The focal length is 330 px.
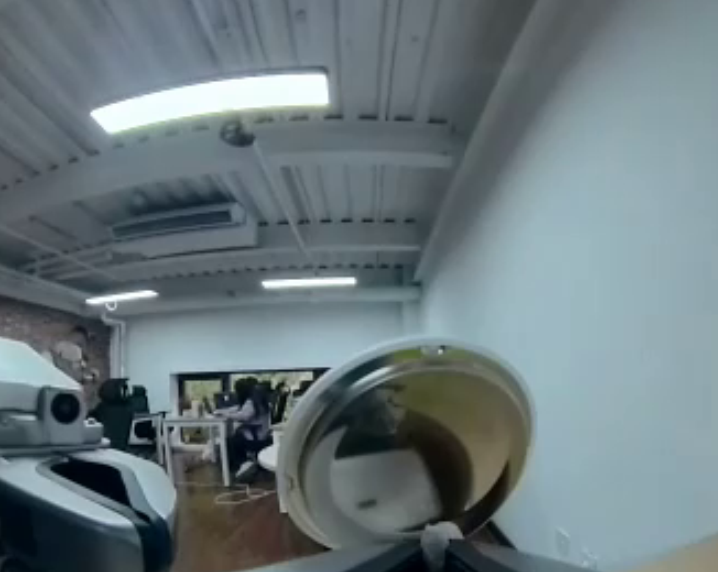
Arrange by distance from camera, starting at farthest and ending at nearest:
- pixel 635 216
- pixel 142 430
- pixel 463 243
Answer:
1. pixel 142 430
2. pixel 463 243
3. pixel 635 216

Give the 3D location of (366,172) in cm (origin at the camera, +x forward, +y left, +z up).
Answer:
(310.2, -5.1, 102.9)

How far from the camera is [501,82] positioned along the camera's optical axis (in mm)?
1506

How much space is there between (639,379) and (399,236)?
344.1 centimetres

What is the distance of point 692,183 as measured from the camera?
56.4 centimetres

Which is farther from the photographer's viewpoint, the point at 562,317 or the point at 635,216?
the point at 562,317

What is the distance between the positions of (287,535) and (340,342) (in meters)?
2.883

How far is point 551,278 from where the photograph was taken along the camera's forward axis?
125.2 centimetres

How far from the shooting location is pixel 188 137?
245.8cm

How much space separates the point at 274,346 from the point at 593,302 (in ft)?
14.424

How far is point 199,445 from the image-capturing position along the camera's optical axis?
4.224m

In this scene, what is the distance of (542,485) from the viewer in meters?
1.156

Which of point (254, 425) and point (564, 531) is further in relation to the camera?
point (254, 425)

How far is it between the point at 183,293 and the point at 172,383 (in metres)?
1.366

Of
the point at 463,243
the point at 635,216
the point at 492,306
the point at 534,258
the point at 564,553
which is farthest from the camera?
the point at 463,243

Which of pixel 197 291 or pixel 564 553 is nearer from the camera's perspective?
pixel 564 553

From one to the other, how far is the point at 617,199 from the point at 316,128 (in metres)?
2.058

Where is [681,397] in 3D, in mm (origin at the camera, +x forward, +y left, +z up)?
(539, -778, -224)

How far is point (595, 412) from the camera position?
875mm

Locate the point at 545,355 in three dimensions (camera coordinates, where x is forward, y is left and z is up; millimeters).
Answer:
(1266, -799, -272)

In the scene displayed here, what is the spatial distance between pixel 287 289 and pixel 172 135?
8.322 ft

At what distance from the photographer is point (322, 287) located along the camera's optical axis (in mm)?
4620

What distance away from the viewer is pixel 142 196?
3.251 meters
